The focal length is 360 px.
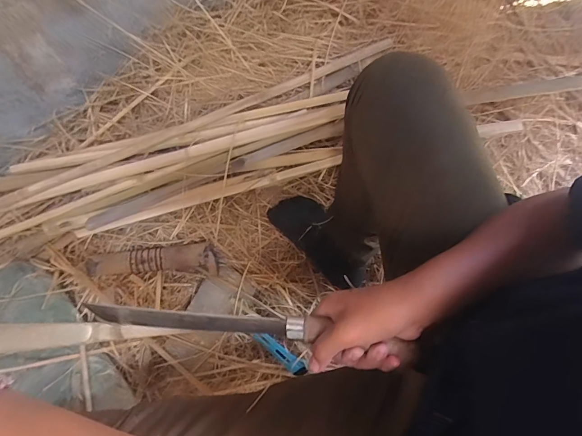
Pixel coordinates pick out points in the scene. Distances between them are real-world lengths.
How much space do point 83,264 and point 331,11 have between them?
757mm

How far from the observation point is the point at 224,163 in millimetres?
749

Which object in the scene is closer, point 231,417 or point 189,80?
point 231,417

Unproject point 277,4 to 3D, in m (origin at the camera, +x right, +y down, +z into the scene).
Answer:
(-0.028, -0.456, 0.772)

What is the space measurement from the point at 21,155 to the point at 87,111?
19.5 centimetres

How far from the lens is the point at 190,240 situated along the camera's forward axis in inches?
31.13

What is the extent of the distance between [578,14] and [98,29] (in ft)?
4.133

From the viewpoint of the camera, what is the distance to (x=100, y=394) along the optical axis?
658 mm

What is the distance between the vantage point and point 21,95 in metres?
0.787

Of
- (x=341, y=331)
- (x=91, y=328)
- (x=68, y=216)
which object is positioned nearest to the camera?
(x=341, y=331)

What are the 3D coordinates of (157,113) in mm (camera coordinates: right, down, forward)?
(-310, -241, 836)

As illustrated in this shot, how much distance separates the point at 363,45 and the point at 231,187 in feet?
1.373

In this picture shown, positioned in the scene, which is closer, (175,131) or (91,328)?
(91,328)

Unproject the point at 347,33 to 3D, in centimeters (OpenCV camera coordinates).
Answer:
(12.1, -39.5, 77.4)

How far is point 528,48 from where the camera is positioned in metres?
0.960

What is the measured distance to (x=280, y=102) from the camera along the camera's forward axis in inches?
31.69

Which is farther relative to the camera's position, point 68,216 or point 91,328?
point 68,216

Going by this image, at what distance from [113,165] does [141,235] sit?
0.530ft

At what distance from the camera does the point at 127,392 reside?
0.693m

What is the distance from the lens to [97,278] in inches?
30.80

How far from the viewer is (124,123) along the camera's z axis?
0.874 metres

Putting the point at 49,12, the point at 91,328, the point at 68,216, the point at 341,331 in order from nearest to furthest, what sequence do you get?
1. the point at 341,331
2. the point at 91,328
3. the point at 49,12
4. the point at 68,216

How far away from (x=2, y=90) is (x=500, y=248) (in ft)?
3.138
